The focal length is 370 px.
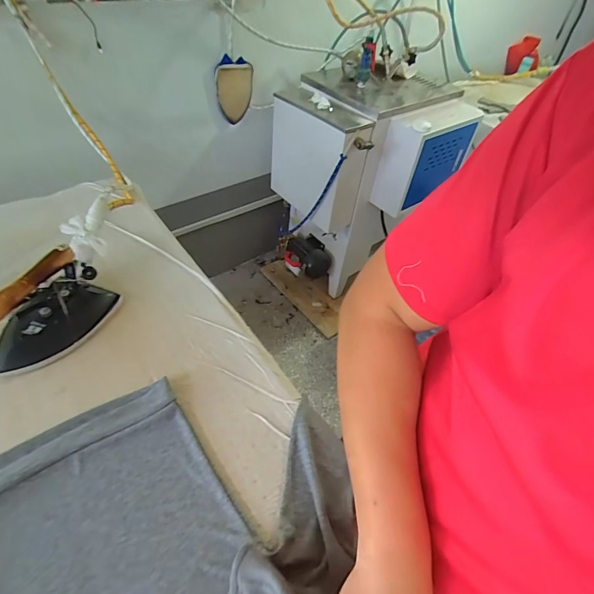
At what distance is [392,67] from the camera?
116.6 cm

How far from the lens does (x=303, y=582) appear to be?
0.412 meters

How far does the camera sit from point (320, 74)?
110.3cm

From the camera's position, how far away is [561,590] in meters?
0.223

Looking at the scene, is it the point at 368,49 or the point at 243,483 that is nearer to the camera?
the point at 243,483

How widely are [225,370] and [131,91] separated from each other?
2.936 feet

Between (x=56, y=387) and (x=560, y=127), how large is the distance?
2.128 ft

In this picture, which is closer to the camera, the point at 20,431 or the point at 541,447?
the point at 541,447

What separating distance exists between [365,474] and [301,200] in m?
1.116

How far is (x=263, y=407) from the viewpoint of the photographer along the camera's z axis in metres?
0.555

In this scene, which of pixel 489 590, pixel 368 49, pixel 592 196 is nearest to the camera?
pixel 592 196

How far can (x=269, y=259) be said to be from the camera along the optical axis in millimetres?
1760

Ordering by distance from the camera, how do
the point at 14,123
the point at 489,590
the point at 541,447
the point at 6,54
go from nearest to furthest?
the point at 541,447, the point at 489,590, the point at 6,54, the point at 14,123

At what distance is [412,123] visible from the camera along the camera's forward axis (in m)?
1.088

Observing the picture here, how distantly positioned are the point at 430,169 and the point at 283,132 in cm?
51.1

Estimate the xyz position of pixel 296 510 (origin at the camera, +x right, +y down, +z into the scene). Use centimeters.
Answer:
(-0.1, 26.6, 45.9)

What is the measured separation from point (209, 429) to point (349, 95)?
1000mm

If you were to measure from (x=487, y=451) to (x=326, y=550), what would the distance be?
26.0 cm

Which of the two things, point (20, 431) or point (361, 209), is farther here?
point (361, 209)

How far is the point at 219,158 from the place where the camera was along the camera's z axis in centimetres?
130.5

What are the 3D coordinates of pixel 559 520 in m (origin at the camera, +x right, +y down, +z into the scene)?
(0.158, 0.134, 0.222)

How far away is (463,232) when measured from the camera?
278 millimetres

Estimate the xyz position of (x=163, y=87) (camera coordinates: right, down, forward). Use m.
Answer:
(-0.363, -0.571, 1.007)
